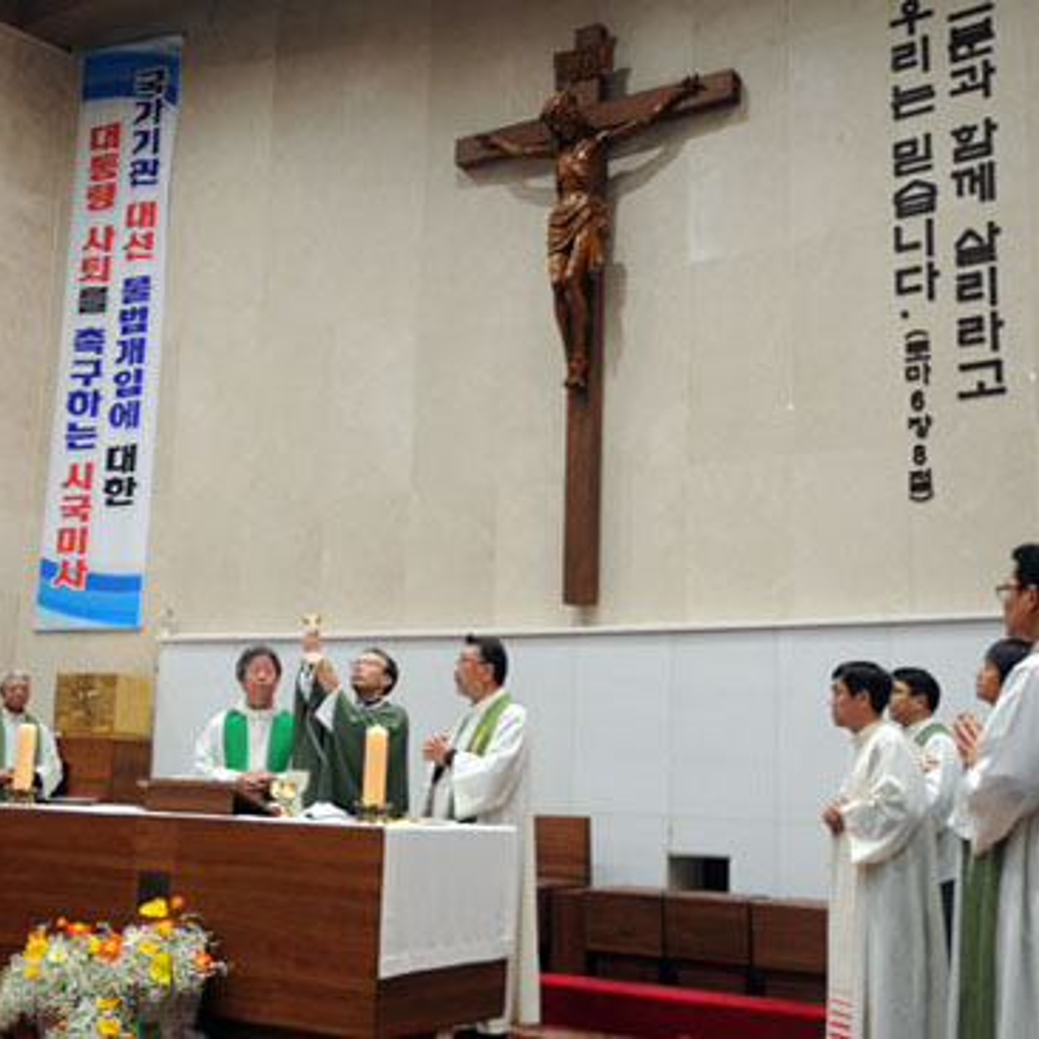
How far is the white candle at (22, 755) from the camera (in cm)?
606.2
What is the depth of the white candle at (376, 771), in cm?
537.1
